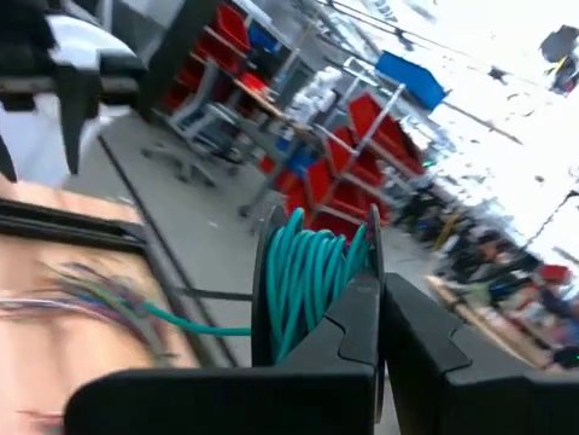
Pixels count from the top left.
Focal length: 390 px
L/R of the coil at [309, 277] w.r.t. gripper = left
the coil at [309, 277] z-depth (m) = 0.11
